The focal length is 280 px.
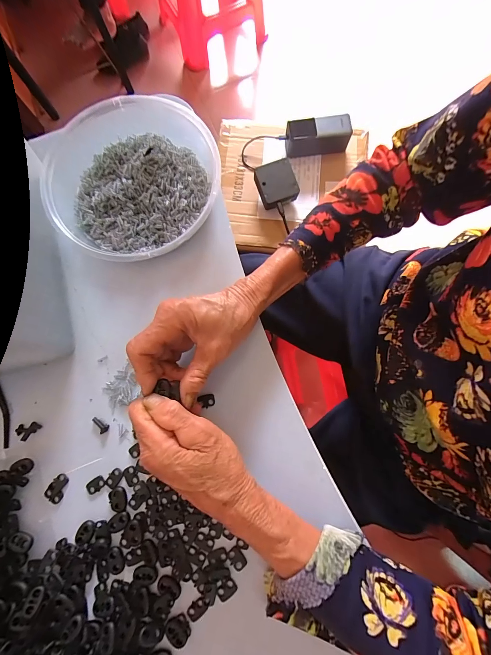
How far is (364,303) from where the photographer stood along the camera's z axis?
422 millimetres

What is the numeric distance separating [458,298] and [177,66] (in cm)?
162.8

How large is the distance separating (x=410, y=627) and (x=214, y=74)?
181.5cm

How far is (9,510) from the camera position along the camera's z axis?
0.268 metres

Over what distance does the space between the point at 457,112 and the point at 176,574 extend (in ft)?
1.541

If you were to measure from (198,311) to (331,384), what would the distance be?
364 mm

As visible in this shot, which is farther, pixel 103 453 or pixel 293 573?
pixel 103 453

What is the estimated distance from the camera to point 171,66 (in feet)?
4.213

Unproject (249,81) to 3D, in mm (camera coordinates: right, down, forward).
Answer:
(20, -1153, 1327)

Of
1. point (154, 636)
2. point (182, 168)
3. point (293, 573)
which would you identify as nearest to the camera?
point (293, 573)

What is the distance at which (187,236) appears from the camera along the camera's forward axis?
0.290 meters

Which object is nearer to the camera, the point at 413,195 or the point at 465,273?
the point at 465,273

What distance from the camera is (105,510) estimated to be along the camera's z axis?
273 millimetres

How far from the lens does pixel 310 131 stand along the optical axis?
0.585m

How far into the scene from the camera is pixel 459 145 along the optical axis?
0.237m

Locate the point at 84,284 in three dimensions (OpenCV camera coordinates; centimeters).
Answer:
(-18.3, -4.9, 32.1)

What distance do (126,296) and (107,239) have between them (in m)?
0.065

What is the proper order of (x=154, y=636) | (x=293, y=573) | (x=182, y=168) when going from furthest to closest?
(x=182, y=168) → (x=154, y=636) → (x=293, y=573)

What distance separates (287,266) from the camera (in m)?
0.275

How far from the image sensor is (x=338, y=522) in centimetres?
25.5

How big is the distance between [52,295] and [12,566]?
263 mm

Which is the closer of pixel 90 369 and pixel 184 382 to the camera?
pixel 184 382

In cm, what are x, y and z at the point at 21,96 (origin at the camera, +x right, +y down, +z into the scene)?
(-91.8, -94.7, 116.0)
